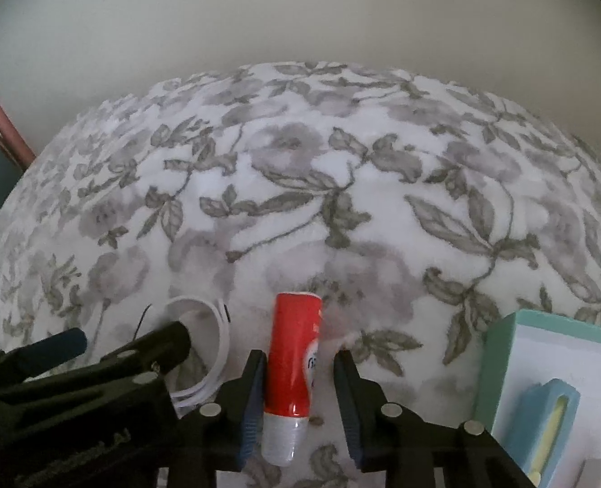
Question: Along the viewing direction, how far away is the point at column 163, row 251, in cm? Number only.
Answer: 16.9

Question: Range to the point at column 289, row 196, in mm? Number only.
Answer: 175

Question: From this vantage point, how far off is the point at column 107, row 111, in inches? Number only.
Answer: 15.6

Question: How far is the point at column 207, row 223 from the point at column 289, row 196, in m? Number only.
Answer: 0.056

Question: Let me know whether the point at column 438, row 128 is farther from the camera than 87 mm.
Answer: Yep.

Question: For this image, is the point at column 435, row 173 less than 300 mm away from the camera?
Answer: Yep.

